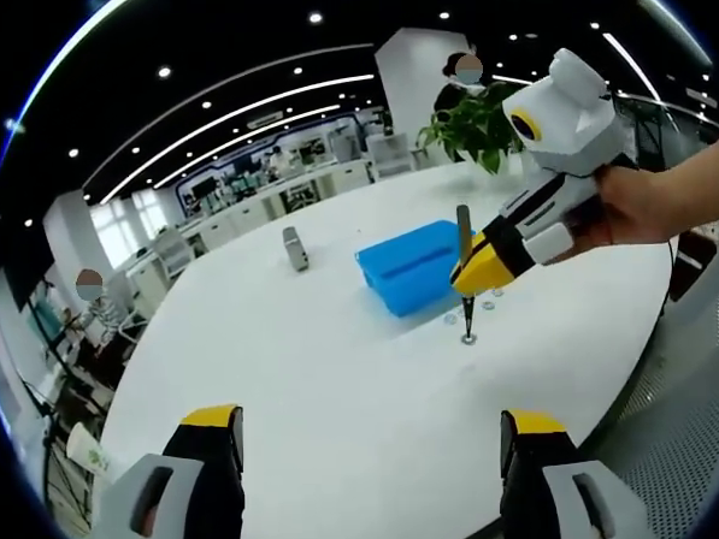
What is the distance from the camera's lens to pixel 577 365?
16.5cm

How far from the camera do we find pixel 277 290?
18.51 inches

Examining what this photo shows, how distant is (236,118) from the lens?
13.611ft

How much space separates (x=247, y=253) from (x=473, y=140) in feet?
2.500

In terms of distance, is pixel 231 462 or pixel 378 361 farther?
pixel 378 361

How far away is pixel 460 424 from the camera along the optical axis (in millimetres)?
170

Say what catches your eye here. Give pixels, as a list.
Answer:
- small silver washer (469, 338)

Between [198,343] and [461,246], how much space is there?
0.458m

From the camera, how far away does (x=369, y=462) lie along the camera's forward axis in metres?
0.163

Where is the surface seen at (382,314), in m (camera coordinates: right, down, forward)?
(0.030, 0.059, 0.325)

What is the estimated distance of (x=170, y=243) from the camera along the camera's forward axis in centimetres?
229.5

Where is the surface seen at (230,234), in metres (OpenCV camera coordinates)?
(-1.391, -0.400, 2.479)

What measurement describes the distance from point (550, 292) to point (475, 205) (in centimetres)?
38.2

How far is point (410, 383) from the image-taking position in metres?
0.224

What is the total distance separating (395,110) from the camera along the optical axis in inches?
127.92

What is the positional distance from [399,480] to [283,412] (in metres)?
0.141

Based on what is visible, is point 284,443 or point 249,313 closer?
point 284,443

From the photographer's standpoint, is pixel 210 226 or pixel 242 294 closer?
pixel 242 294
